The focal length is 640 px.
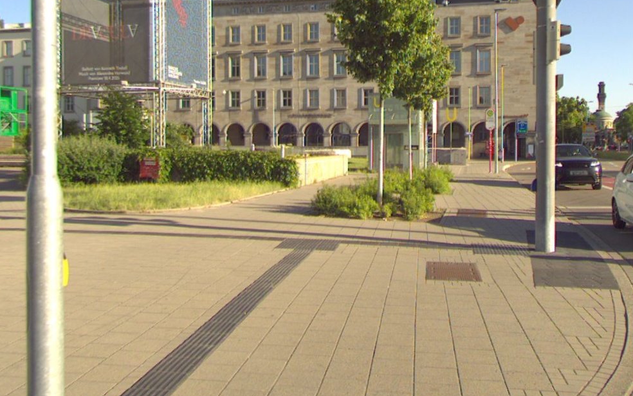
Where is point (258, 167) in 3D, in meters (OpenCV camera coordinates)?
(-1.87, -0.97, 20.89)

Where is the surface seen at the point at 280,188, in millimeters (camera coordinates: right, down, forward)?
(-1056, -280, 19198)

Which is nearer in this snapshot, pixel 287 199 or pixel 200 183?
pixel 287 199

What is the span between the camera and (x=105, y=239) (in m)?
9.89

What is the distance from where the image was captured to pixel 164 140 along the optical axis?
2610cm

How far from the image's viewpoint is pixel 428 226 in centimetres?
1151

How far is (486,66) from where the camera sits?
7597 cm

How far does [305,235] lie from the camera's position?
34.1ft

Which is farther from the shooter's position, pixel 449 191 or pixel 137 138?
pixel 137 138

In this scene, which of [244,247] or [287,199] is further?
[287,199]

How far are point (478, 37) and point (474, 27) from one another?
1.32m

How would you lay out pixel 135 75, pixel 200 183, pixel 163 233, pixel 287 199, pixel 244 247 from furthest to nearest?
pixel 135 75 → pixel 200 183 → pixel 287 199 → pixel 163 233 → pixel 244 247

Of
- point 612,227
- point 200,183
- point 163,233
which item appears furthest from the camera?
point 200,183

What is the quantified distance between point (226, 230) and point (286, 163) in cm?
994

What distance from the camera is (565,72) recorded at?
9.18 meters

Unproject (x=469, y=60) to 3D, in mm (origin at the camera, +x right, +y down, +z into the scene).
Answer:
(18624, -16049, 76003)

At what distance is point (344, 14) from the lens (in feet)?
44.1

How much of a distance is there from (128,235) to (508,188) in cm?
1476

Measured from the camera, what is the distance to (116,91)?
27.1 metres

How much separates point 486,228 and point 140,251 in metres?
6.01

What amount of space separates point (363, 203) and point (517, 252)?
4.51 m

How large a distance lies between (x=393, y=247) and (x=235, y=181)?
40.2 feet

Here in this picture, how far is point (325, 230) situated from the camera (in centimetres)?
1086
